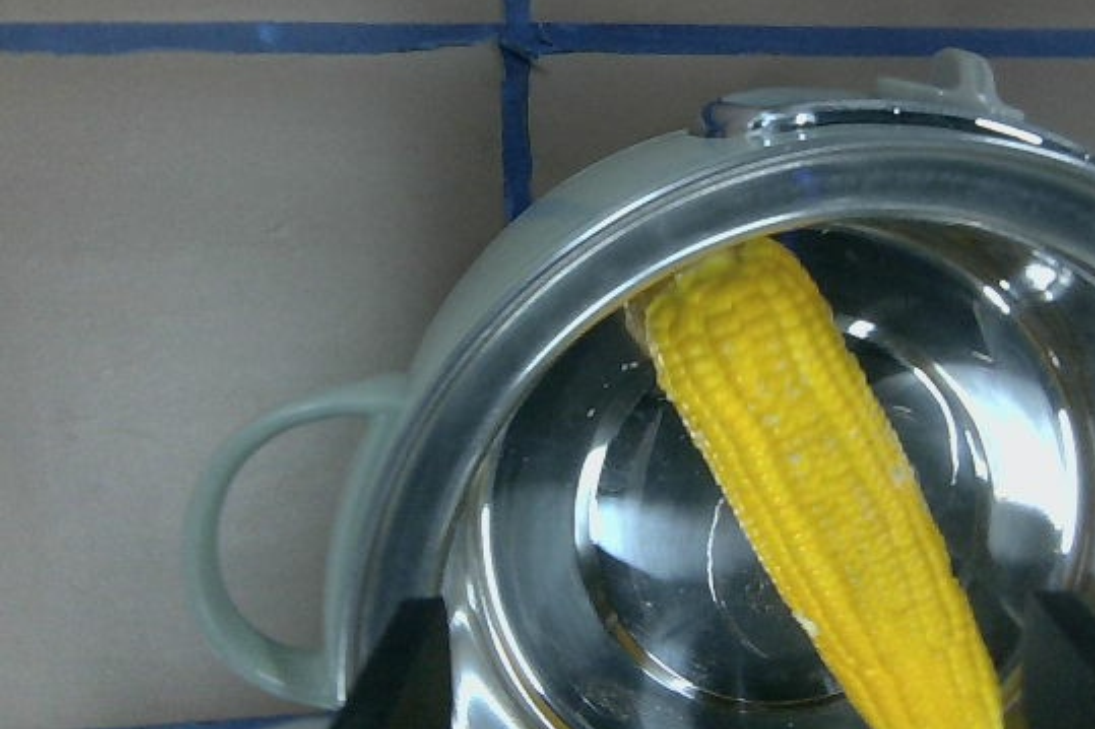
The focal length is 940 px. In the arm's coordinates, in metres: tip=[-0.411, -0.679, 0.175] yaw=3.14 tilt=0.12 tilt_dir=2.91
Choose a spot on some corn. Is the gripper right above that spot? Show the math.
Corn: pixel (760, 376)
Where the gripper would land: (645, 403)
Error right in the image ≈ 0.024 m
Error up in the image ≈ 0.022 m
Image right, in the arm's axes = (cos(yaw), sin(yaw)) = (cos(3.14), sin(3.14)) = (-1.000, 0.002)
Image up, in the arm's axes = (-sin(yaw), cos(yaw)) = (-0.002, -1.000)
Move = error right × image right + error up × image up = 0.024 × (-1.000, 0.002) + 0.022 × (-0.002, -1.000) = (-0.024, -0.022) m
New position = tip + move = (-0.411, -0.679) + (-0.024, -0.022) = (-0.435, -0.701) m
Length of the move = √((-0.024)² + (-0.022)²) = 0.033 m
Lined up (within 0.02 m)? 0.033 ≥ 0.02, so no
